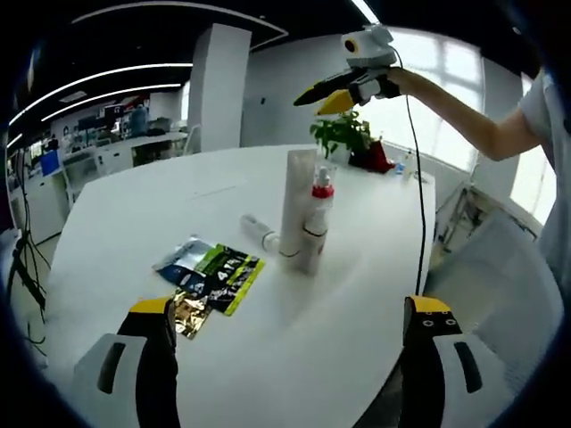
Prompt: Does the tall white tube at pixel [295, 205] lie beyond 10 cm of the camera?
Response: yep

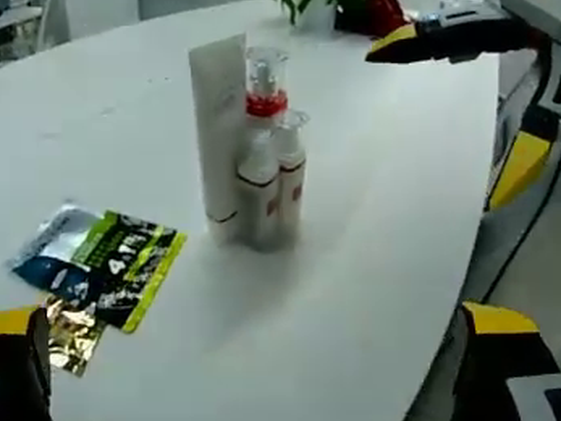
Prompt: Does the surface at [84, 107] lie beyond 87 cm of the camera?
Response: nope

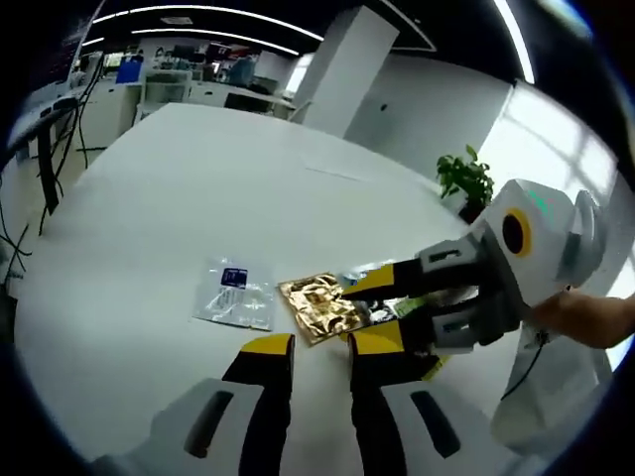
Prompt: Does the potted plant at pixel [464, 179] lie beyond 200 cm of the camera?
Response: nope

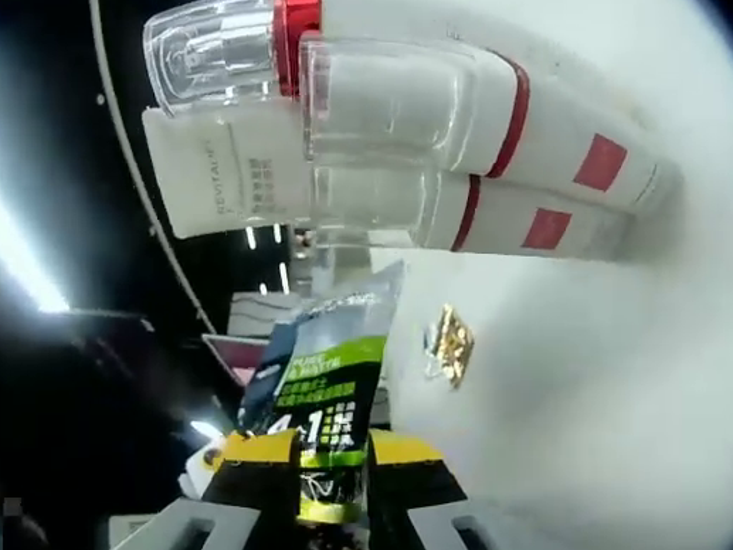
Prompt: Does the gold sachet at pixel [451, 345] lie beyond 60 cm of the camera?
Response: nope

